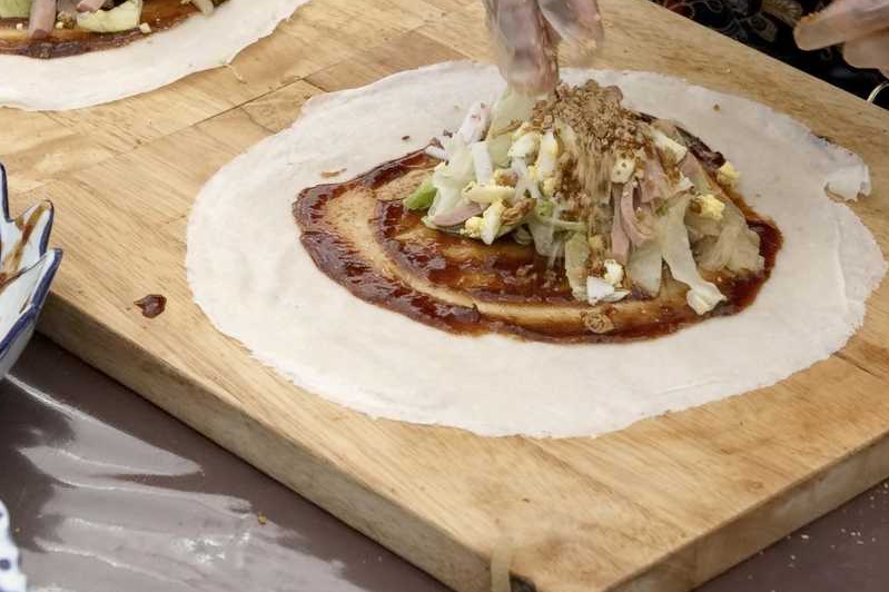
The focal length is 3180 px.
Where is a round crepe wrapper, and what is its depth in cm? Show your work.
Position in the image: (509, 365)
Endpoints: (188, 269), (880, 275)
Apparent size = sqrt((880 - 188)**2 + (275 - 269)**2) = 692 px
Physical size ~ 22.4 cm
Depth = focal length * physical size / apparent size = 3180 * 22.4 / 692 = 102.9 cm
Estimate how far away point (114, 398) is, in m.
1.002
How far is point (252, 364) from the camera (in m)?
0.992
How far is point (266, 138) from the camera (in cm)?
112.2
